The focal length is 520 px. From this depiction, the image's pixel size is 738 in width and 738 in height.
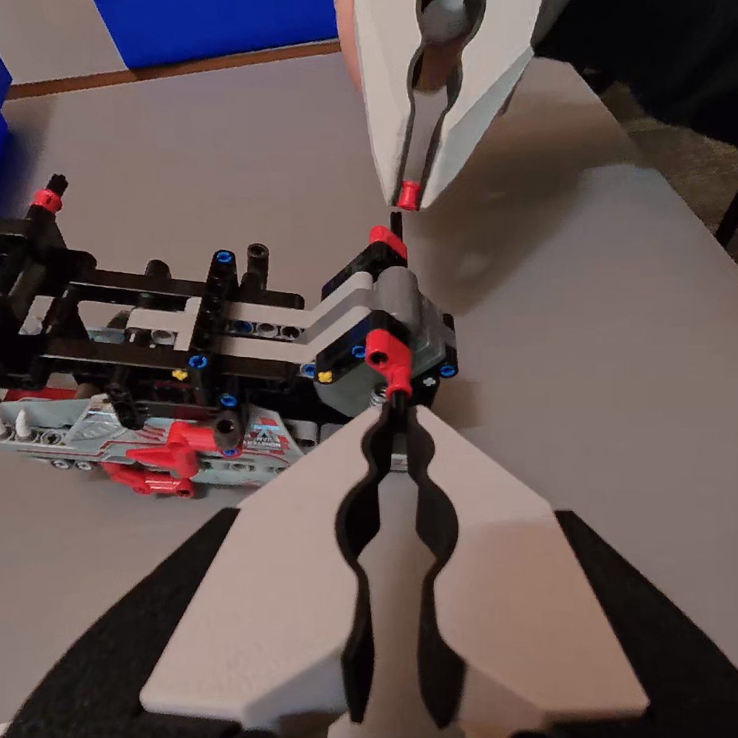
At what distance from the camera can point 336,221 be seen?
33.7cm

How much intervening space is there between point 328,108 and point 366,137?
0.05 metres

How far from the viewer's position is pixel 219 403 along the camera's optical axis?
16.9 cm

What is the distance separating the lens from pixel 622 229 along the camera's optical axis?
310 millimetres

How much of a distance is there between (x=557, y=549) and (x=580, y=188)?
30.6 centimetres

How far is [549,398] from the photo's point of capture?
0.775ft

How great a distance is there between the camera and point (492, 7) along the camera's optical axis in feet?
0.67

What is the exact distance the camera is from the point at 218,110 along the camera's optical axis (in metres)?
0.44

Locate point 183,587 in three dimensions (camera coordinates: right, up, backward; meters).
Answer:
(-0.029, -0.034, -0.077)

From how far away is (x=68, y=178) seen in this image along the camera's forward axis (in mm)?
391

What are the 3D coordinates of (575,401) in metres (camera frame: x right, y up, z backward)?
(0.094, -0.017, -0.233)

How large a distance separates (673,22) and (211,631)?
1.089ft

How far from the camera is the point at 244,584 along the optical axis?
0.253 feet

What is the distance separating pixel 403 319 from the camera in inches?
6.34

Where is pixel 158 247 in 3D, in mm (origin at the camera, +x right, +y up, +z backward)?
(-123, 66, -334)

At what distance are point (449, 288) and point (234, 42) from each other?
0.33 meters
